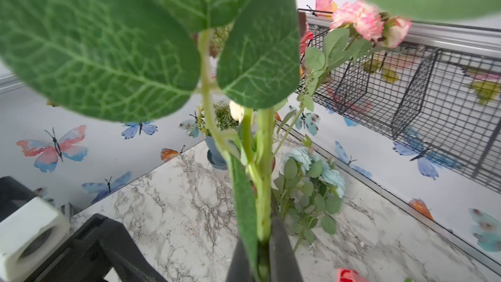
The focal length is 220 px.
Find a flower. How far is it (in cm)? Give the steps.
Position in the image: (358, 13)
Endpoints: (334, 12), (383, 25)
Apparent size = √((383 - 334)² + (25 - 12)²) = 51 px
True size ≈ 7.1 cm
Depth = focal length × true size / apparent size = 220 × 7.1 / 51 = 30.6 cm
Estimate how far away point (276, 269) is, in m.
0.07
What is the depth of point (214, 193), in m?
0.66
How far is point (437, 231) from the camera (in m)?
0.52
